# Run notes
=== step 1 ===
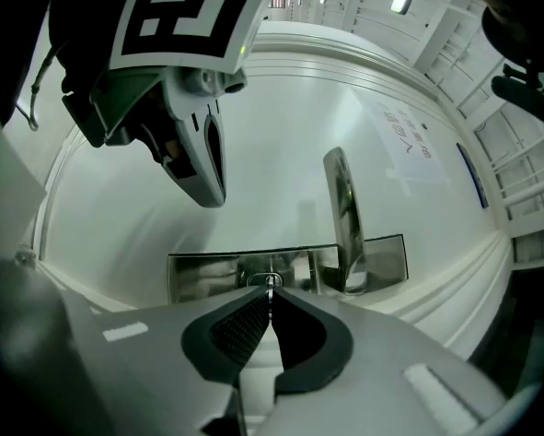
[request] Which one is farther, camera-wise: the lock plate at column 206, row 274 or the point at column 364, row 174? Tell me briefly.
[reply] The point at column 364, row 174 is deeper.
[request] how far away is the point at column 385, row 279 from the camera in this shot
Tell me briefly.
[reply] Close to 5.6 inches.
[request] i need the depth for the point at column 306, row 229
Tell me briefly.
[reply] The depth is 6.5 inches.
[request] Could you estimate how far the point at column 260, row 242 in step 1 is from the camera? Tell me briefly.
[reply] It's about 6.3 inches away.
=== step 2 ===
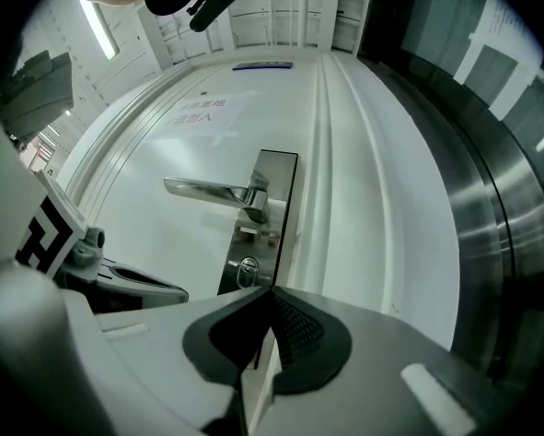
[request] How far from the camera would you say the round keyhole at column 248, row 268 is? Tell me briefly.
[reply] Depth: 6.2 inches.
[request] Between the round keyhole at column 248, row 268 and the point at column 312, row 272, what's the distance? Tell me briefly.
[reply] roughly 2.9 inches
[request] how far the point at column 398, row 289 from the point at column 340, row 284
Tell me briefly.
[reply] 2.4 inches
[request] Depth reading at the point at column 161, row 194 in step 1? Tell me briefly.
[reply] It's roughly 7.0 inches from the lens.
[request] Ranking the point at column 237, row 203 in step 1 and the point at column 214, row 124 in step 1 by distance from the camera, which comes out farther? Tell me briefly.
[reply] The point at column 237, row 203 in step 1 lies farther out.
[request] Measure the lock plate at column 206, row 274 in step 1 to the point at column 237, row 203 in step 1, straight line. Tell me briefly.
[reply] Looks like 3.7 inches.
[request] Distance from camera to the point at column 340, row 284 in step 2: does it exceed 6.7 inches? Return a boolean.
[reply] false
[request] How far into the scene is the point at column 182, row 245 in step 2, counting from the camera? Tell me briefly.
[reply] It's roughly 7.4 inches from the lens.
